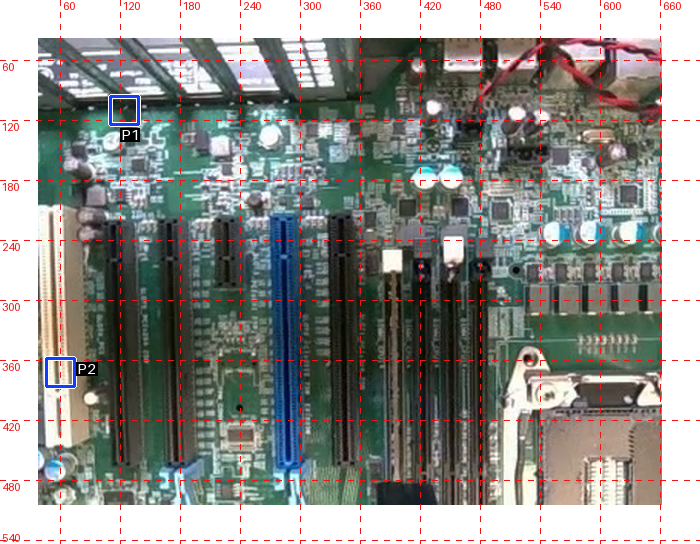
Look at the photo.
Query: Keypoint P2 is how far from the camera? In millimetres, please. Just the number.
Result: 211
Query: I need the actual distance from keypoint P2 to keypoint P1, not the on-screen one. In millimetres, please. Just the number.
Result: 99
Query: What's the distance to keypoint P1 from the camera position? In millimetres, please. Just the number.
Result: 231
